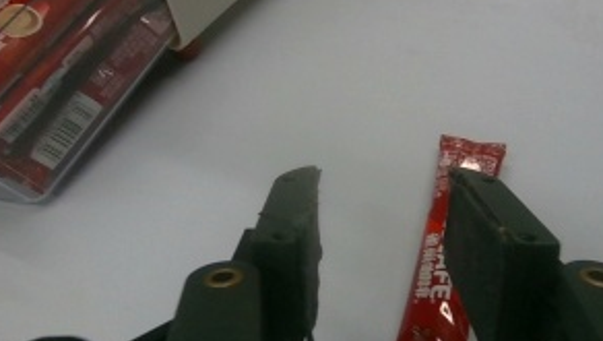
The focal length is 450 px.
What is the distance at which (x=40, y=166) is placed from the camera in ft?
0.621

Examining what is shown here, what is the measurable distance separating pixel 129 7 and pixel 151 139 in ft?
0.194

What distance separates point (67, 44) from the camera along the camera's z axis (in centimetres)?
18.5

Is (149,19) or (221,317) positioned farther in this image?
(149,19)

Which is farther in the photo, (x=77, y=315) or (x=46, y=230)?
(x=46, y=230)

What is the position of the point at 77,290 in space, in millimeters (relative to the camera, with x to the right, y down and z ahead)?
(-82, 44, 172)

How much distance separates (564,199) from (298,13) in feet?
0.609

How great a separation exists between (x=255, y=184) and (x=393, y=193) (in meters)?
0.058

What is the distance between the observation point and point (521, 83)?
0.702ft

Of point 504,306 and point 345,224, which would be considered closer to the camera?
point 504,306

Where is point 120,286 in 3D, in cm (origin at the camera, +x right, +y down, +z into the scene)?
(-6.6, 4.2, 17.1)

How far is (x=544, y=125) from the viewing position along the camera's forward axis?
0.195m

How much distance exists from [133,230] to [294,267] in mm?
130

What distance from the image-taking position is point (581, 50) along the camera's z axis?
22.6 centimetres

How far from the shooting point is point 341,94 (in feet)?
0.736

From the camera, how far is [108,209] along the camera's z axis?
7.67 inches

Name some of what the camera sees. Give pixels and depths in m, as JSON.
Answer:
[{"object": "red stick sachet", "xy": [432, 267], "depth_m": 0.145}]

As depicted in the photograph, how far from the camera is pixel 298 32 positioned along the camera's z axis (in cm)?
26.4
